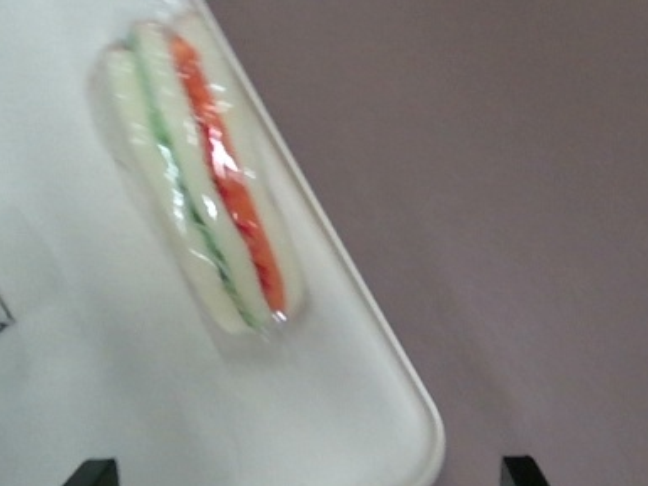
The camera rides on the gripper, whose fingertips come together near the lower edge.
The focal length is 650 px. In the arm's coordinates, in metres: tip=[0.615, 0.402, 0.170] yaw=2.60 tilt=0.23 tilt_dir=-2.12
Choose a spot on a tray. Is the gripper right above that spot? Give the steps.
Tray: pixel (261, 451)
Spot straight below the gripper: (341, 381)
Gap right in the picture ≈ -0.041 m
Gap up in the picture ≈ -0.034 m
Picture right, in the arm's axes = (cos(yaw), sin(yaw)) = (cos(2.60), sin(2.60)) = (-0.857, 0.516)
Picture up, in the arm's axes = (-sin(yaw), cos(yaw)) = (-0.516, -0.857)
Move = gap right × picture right + gap up × picture up = -0.041 × (-0.857, 0.516) + (-0.034) × (-0.516, -0.857) = (0.053, 0.008) m
New position = tip + move = (0.615, 0.402) + (0.053, 0.008) = (0.668, 0.410) m
Length of the move = √(0.053² + 0.008²) = 0.054 m
Lined up (within 0.02 m)? 0.054 ≥ 0.02, so no
